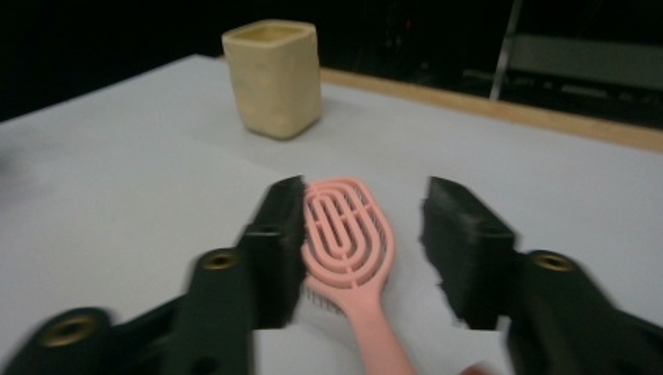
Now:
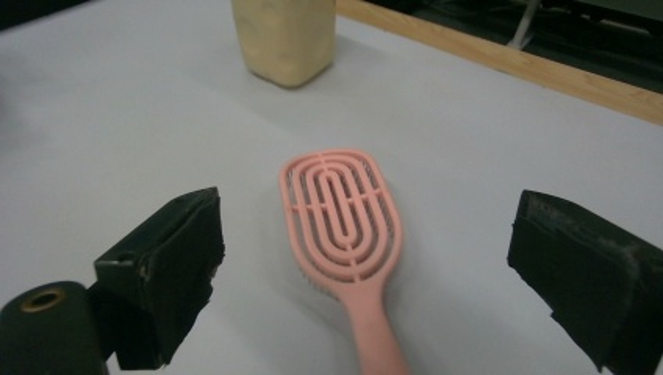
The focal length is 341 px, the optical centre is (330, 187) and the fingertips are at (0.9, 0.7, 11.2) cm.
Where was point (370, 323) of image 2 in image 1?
[369, 323]
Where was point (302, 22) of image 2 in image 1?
[291, 80]
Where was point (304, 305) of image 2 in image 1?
[307, 323]
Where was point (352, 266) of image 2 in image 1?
[349, 273]
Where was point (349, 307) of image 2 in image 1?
[349, 310]
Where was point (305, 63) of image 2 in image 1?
[296, 115]
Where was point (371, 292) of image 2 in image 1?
[368, 296]
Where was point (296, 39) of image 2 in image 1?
[286, 94]
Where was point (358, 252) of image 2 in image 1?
[354, 260]
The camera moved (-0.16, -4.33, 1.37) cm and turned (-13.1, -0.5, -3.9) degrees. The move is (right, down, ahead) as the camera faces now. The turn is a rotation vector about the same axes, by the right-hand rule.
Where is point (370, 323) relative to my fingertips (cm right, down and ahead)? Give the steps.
Match in image 1: (369, 323)
Lens distortion: small
Corrected for the turn = (369, 323) rotated by (13.1, 0.5, 3.9) degrees = (363, 241)
Disparity in y = 241 - 323 = -82 px
Pixels from centre = 241 - 187 = 54 px
Depth = (focal length * move down - pixels from centre * move ahead) / disparity = (341 * (-4.33) - 54 * 1.37) / (-82) = (-1476.53 - 73.98) / (-82) = -1550.51 / (-82) = 18.9 cm
Right of the camera = (x - centre x) * depth / focal length = (370 - 330) * 18.9 / 341 = 2.2 cm
Down from the camera = (y - centre y) * depth / focal length = (323 - 187) * 18.9 / 341 = 7.5 cm
Offset = (right, down, depth) - fingertips = (2.2, 7.5, 18.9) - (0.9, 0.7, 11.2) = (1.3, 6.8, 7.7) cm
If I closed now, would that point be between the fingertips? no
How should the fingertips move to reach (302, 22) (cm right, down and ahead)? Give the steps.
Match in image 1: (291, 80)
Lens distortion: small
Corrected for the turn = (291, 80) rotated by (13.1, 0.5, 3.9) degrees = (301, -17)
Disparity in y = -17 - 22 = -39 px
Pixels from centre = -17 - 187 = -204 px
Depth = (focal length * move down - pixels from centre * move ahead) / disparity = (341 * (-4.33) - (-204) * 1.37) / (-39) = (-1476.53 - (-279.48)) / (-39) = -1197.05 / (-39) = 30.7 cm
Right of the camera = (x - centre x) * depth / focal length = (302 - 330) * 30.7 / 341 = -2.5 cm
Down from the camera = (y - centre y) * depth / focal length = (22 - 187) * 30.7 / 341 = -14.9 cm
Offset = (right, down, depth) - fingertips = (-2.5, -14.9, 30.7) - (0.9, 0.7, 11.2) = (-3.4, -15.6, 19.5) cm
If I closed now, would that point be between the fingertips? no
